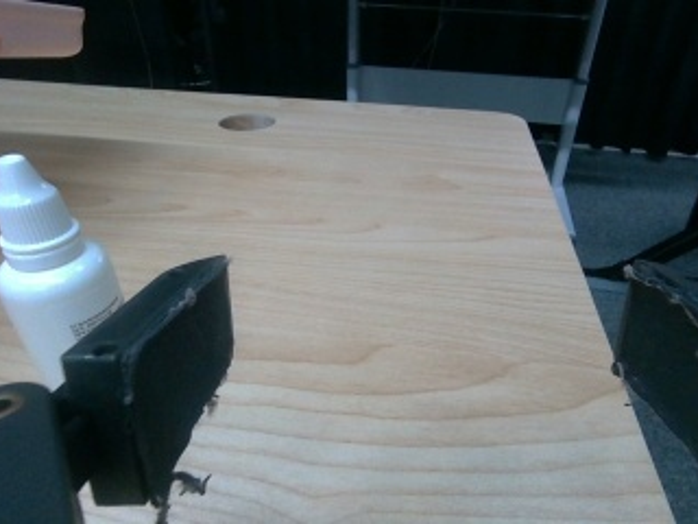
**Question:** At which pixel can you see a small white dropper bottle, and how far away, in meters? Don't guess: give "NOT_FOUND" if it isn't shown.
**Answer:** (51, 280), 0.142 meters

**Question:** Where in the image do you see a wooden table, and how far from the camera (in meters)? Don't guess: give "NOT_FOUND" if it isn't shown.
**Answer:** (374, 271), 0.233 meters

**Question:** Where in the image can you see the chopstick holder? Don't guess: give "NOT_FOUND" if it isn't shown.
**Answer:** NOT_FOUND

